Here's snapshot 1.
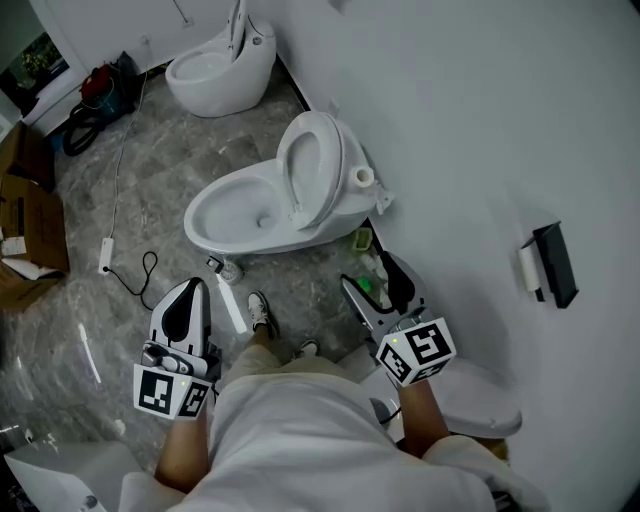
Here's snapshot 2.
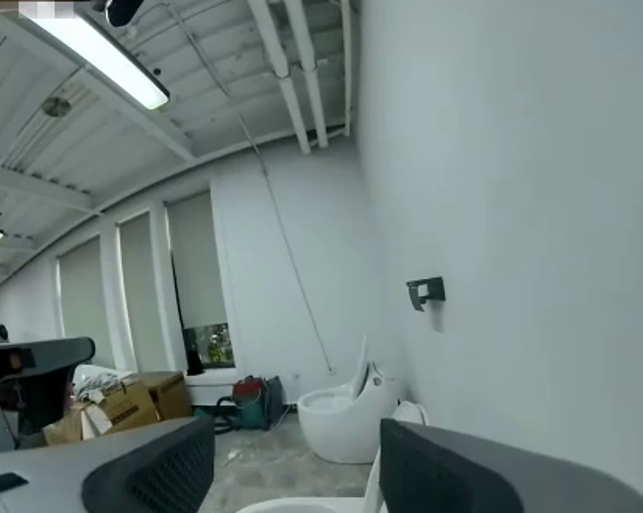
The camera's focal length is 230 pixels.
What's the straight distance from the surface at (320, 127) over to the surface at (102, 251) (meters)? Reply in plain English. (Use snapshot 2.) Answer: A straight line from the surface at (320, 127) to the surface at (102, 251) would be 3.22 metres long.
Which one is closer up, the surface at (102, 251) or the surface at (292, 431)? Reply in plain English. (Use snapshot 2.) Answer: Comparing how far the surface at (102, 251) and the surface at (292, 431) are from the camera, the nearer is the surface at (292, 431).
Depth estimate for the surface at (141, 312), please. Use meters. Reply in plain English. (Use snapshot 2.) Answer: The z-distance from the camera to the surface at (141, 312) is 2.38 metres.
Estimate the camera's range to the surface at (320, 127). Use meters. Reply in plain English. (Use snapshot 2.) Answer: Along the camera's viewing axis, the surface at (320, 127) is 2.02 metres out.
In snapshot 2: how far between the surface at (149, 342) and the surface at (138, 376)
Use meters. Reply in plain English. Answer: The direct distance between the surface at (149, 342) and the surface at (138, 376) works out to 0.55 metres.
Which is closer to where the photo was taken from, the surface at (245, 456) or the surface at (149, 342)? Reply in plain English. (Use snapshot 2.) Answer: Between the surface at (149, 342) and the surface at (245, 456), the nearer to the camera turns out to be the surface at (245, 456).
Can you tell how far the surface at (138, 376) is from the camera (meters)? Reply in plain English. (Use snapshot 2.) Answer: Looking through the camera, the surface at (138, 376) is about 1.83 metres away.
